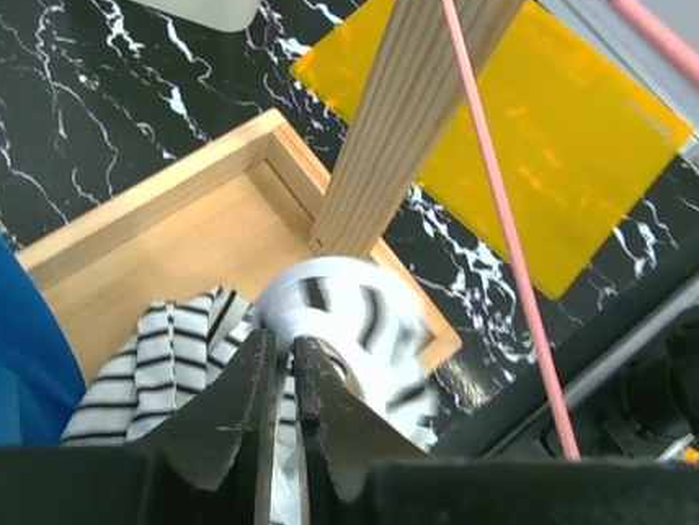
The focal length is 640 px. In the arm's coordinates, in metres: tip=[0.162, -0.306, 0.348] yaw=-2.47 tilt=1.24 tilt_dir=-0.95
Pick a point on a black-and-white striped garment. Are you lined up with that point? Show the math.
Black-and-white striped garment: pixel (183, 344)
Going straight down, the gripper lands at: (225, 463)
Gap right in the picture: about -0.034 m
Gap up in the picture: about 0.074 m
Picture right, in the arm's axes = (cos(yaw), sin(yaw)) = (cos(-2.47), sin(-2.47)) = (-0.783, -0.622)
Picture up, in the arm's axes = (-sin(yaw), cos(yaw)) = (0.622, -0.783)
Move = gap right * picture right + gap up * picture up = -0.034 * (-0.783, -0.622) + 0.074 * (0.622, -0.783) = (0.073, -0.037) m
Goal = tip + move = (0.162, -0.306) + (0.073, -0.037) = (0.235, -0.343) m
Distance to move = sqrt(0.073^2 + (-0.037)^2) = 0.082 m
Lined up (within 0.02 m)? 0.082 >= 0.02, so no
